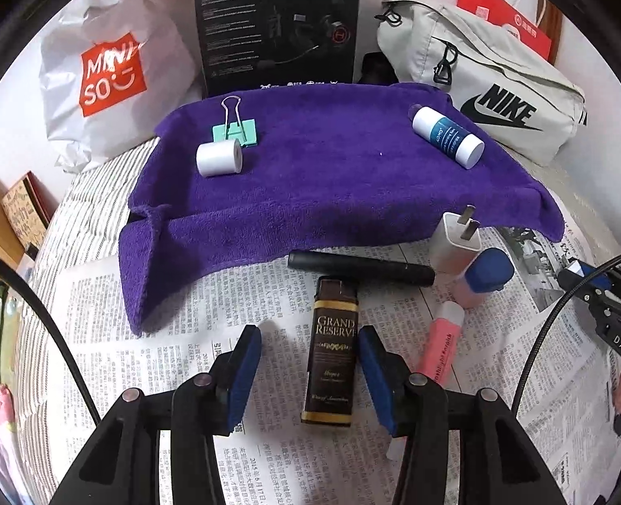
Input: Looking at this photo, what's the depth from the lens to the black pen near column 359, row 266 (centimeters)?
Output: 13.0
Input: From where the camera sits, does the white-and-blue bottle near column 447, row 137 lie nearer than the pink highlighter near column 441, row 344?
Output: Nope
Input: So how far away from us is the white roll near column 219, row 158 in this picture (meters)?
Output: 0.172
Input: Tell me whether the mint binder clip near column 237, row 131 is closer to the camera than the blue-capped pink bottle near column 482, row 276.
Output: Nope
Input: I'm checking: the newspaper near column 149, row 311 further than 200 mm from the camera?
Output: Nope
